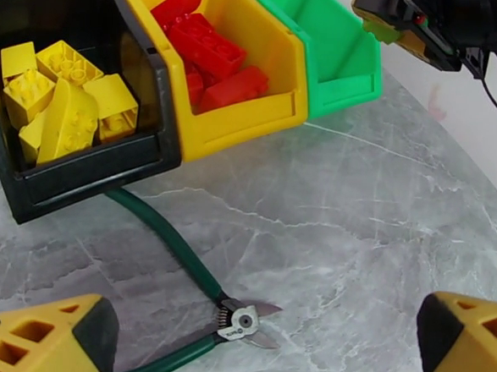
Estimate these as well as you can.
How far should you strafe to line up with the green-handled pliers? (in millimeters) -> left 21
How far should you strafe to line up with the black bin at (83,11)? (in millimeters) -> left 165
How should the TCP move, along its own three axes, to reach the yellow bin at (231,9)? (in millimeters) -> left 38, up 49, forward 292
